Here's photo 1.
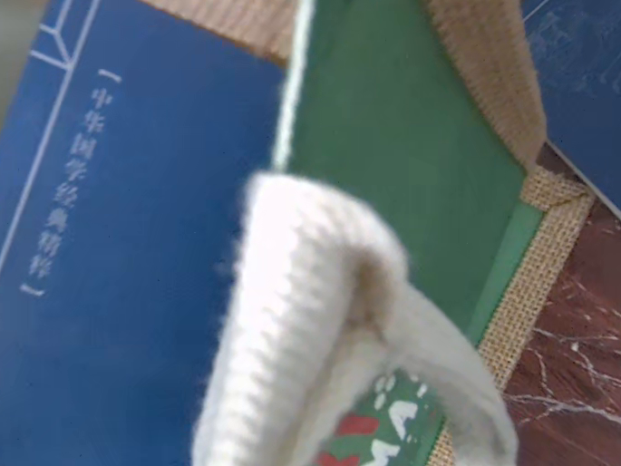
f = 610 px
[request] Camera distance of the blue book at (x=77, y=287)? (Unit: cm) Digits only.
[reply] 12.1
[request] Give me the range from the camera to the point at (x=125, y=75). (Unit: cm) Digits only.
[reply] 11.7
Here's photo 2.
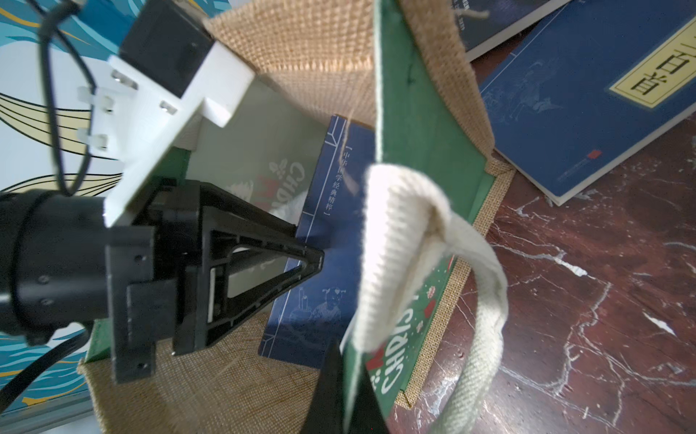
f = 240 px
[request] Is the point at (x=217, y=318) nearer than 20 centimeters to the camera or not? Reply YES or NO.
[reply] YES
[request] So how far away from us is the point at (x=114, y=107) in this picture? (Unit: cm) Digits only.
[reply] 11.2
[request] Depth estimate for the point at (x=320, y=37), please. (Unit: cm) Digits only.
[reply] 8.4
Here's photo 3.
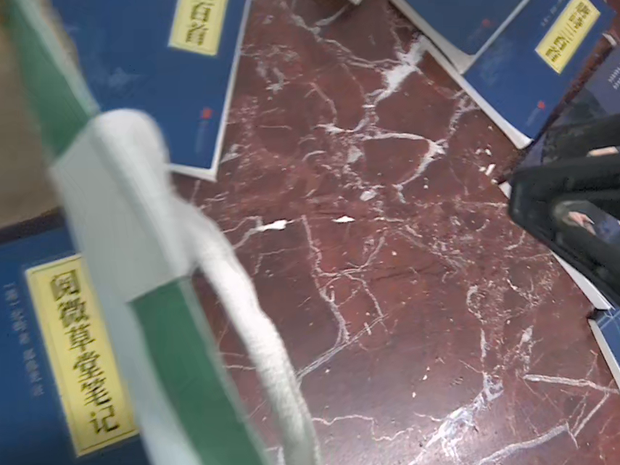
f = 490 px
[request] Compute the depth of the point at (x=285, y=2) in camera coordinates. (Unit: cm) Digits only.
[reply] 38.6
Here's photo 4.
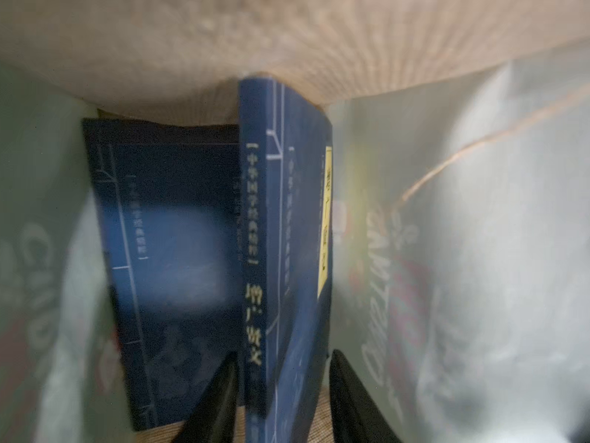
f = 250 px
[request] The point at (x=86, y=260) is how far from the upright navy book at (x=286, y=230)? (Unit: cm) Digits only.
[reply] 11.7
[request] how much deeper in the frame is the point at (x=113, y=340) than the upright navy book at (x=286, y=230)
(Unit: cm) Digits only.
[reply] 7.4
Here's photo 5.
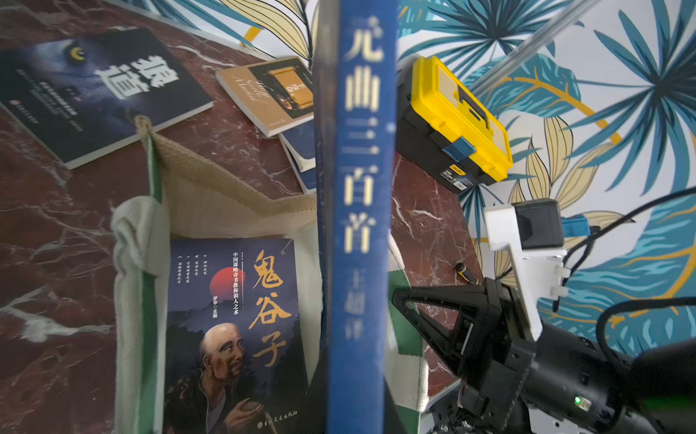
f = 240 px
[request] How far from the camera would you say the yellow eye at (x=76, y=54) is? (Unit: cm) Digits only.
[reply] 33.1
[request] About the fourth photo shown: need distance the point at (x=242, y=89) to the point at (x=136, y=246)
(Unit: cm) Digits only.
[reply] 13.0
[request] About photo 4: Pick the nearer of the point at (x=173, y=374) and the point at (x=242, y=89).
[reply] point at (x=242, y=89)
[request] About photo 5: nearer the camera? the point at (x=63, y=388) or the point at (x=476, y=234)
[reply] point at (x=63, y=388)
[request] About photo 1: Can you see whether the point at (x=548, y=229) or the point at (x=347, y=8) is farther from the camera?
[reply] point at (x=548, y=229)
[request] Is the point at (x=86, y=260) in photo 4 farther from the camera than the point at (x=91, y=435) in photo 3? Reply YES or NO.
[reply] NO
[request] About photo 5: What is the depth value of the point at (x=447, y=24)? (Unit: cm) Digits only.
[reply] 59.8
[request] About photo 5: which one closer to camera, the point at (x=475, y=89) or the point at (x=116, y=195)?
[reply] point at (x=116, y=195)
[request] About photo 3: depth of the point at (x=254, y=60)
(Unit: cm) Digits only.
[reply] 37.5
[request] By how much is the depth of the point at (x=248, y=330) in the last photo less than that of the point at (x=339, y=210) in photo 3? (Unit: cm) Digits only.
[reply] 9.3
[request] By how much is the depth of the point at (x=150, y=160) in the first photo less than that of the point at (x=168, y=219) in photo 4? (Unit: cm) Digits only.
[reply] 2.8
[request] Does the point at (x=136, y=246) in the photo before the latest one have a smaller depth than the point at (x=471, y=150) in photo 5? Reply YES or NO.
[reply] YES
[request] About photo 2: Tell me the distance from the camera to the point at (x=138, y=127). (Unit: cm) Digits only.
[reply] 11.2
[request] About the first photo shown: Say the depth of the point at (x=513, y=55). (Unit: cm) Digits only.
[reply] 13.2
